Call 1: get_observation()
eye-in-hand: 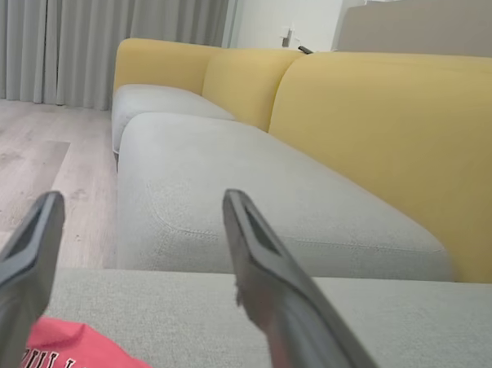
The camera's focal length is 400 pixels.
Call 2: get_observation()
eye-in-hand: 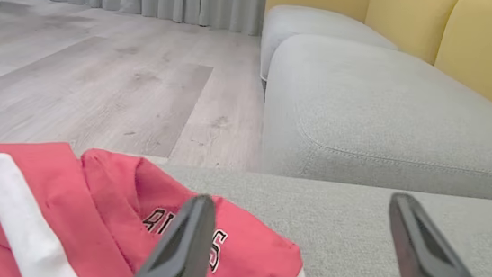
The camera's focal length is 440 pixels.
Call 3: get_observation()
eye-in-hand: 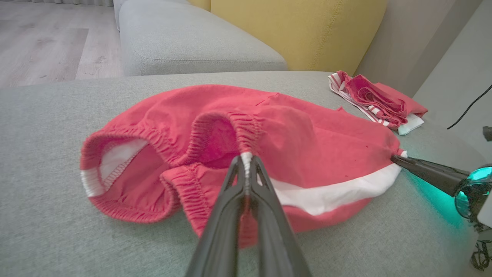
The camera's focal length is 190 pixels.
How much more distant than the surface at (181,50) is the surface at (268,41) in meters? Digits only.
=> 0.321
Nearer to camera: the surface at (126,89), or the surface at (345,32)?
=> surface at (126,89)
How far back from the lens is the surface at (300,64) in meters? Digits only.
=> 0.747
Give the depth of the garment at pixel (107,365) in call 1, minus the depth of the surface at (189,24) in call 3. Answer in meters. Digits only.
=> -0.496
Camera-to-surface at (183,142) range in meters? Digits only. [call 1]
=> 1.090
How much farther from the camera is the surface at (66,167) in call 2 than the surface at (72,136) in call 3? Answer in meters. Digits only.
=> 0.064
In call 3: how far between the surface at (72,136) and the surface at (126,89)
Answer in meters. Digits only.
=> 0.116
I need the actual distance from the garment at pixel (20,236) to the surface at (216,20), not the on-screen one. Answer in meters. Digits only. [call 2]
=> 3.530
